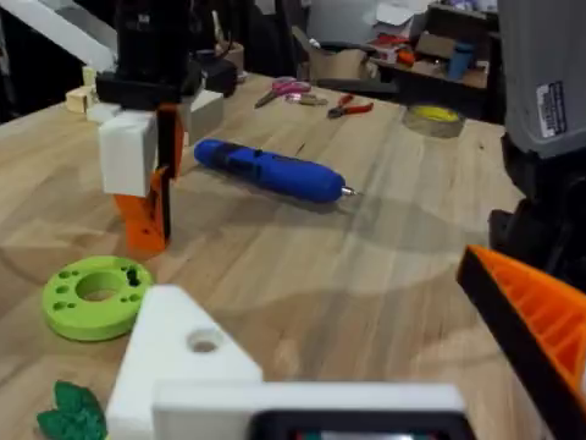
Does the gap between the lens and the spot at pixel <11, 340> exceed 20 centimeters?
Yes
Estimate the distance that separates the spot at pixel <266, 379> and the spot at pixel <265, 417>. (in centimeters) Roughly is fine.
It comes to 24 centimeters.
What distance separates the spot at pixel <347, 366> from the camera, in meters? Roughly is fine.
The camera is 0.35 meters from the spot at pixel <347, 366>.
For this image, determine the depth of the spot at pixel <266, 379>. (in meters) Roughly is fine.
Around 0.33 meters.
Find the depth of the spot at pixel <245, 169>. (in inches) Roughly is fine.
Maybe 22 inches.
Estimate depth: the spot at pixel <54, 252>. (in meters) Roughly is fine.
About 0.42 meters.
